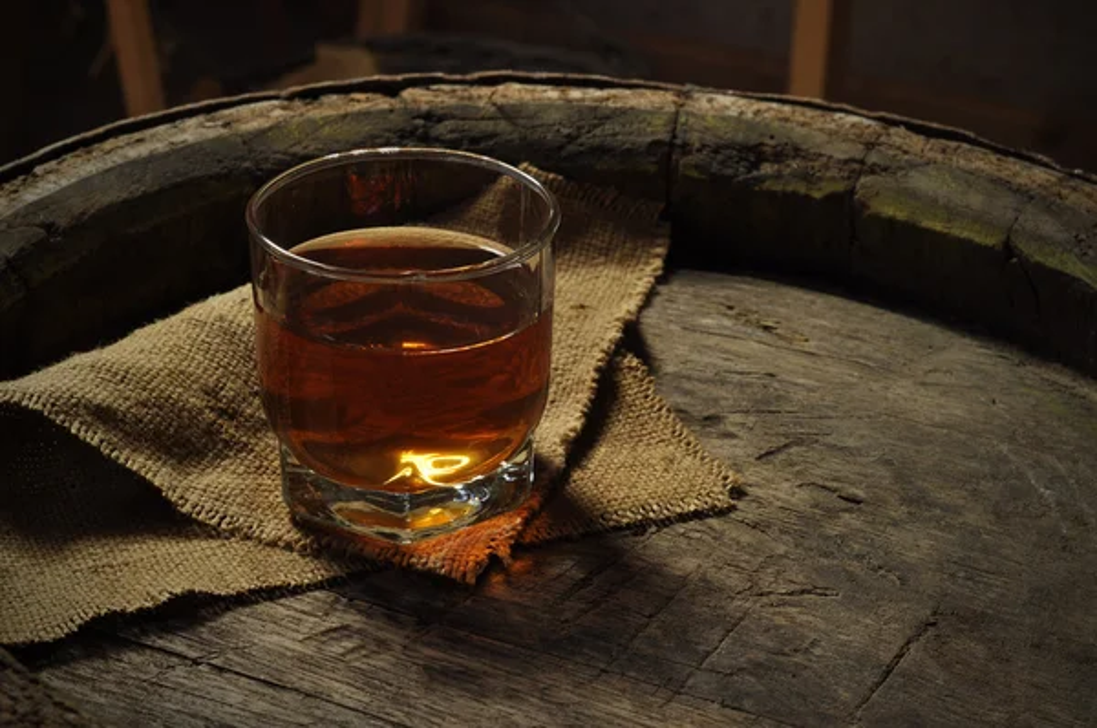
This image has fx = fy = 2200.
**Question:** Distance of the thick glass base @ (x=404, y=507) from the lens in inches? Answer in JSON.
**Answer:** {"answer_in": 23.5}

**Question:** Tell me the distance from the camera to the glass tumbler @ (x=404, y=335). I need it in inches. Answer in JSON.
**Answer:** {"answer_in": 23.1}

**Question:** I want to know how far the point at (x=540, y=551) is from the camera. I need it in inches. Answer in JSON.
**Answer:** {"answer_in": 23.8}

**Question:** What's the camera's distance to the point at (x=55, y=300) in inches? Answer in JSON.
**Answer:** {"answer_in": 27.2}

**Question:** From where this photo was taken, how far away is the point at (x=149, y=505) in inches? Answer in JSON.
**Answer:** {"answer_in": 24.4}

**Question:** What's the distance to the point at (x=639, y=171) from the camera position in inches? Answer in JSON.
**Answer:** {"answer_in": 30.2}

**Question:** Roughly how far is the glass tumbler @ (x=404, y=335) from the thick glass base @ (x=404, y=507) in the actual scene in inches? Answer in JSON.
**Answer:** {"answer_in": 1.9}

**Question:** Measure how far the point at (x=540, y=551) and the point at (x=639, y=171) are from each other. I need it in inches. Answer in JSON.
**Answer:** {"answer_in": 8.0}

